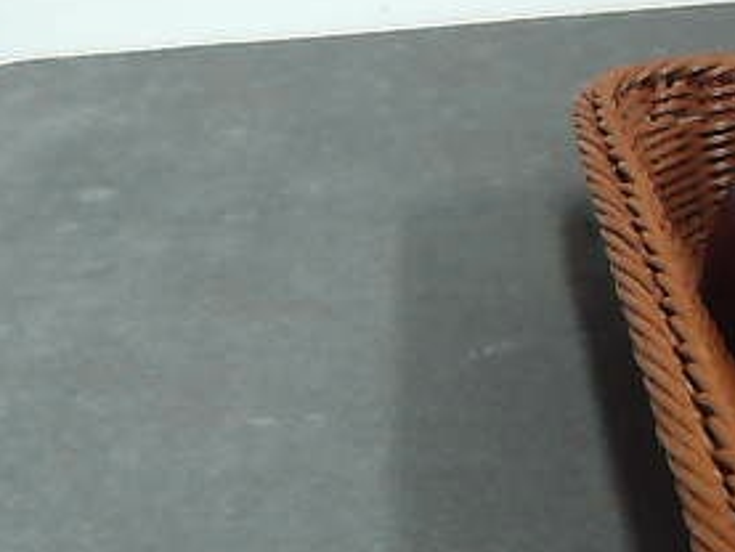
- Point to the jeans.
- no jeans in this image
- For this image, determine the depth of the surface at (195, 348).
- around 414 mm
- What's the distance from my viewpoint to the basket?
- around 266 mm
